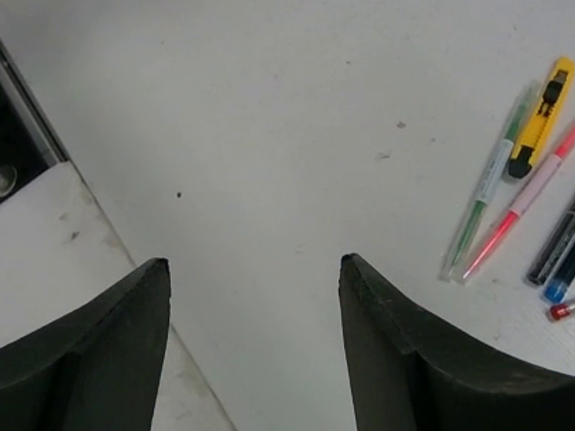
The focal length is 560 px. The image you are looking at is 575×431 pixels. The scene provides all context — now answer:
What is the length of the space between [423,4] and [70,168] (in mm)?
305

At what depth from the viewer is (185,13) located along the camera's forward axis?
1.565ft

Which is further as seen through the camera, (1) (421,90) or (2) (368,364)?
(1) (421,90)

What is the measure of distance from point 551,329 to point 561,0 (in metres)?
0.25

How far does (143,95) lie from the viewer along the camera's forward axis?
448mm

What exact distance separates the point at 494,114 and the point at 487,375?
0.34 metres

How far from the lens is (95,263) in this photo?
39.0 centimetres

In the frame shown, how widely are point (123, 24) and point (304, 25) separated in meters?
0.17

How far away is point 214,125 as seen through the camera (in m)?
0.42

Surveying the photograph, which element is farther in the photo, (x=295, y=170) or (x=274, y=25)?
(x=274, y=25)

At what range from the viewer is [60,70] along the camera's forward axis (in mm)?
479

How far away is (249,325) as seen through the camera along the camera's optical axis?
0.35 meters

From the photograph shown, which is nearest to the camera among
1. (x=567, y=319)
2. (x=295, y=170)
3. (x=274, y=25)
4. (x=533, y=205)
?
(x=567, y=319)

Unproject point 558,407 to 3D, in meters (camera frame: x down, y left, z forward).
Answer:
(0.014, -0.020, 0.041)

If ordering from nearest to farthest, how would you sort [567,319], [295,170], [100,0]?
[567,319] < [295,170] < [100,0]

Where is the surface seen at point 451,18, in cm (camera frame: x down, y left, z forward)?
(-15.0, -12.5, 41.7)

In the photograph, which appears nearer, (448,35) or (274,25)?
(448,35)

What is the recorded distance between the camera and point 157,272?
0.445ft

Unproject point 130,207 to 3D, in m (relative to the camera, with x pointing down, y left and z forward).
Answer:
(-0.006, 0.116, 0.406)

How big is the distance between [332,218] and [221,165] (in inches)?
3.69

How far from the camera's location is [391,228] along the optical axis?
1.178 ft

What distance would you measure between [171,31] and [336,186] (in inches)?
8.46

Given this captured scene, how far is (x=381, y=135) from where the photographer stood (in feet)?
1.27
